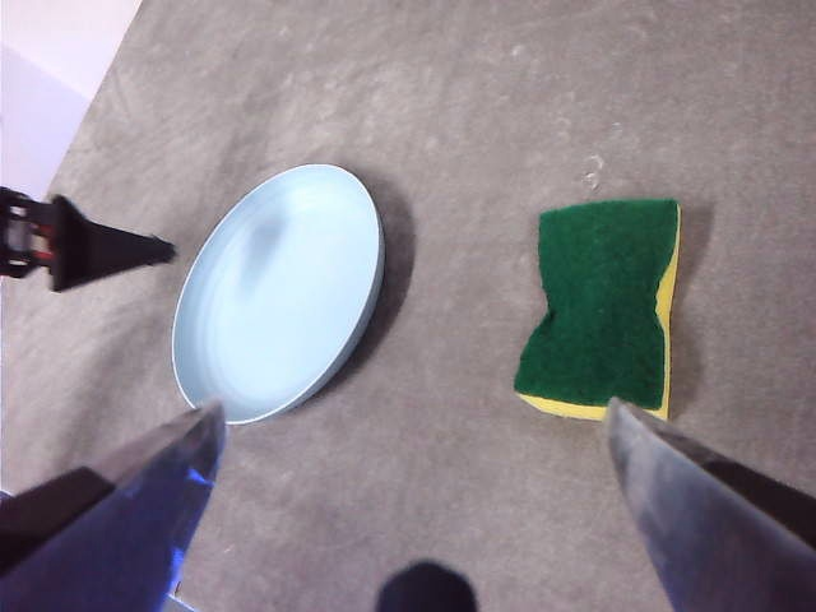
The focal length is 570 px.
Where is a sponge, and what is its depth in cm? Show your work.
Position in the image: (599, 347)
Edges: (590, 418), (604, 202)
Size in pixels = √((604 − 590)² + (418 − 202)²) = 216 px
Physical size ≈ 10.3 cm
Depth = focal length × physical size / size in pixels = 570 × 10.3 / 216 = 27.2 cm
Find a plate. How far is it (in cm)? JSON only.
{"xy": [282, 286], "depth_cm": 43.7}
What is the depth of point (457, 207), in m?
0.377
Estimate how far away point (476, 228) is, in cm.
36.2
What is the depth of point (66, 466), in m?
0.515
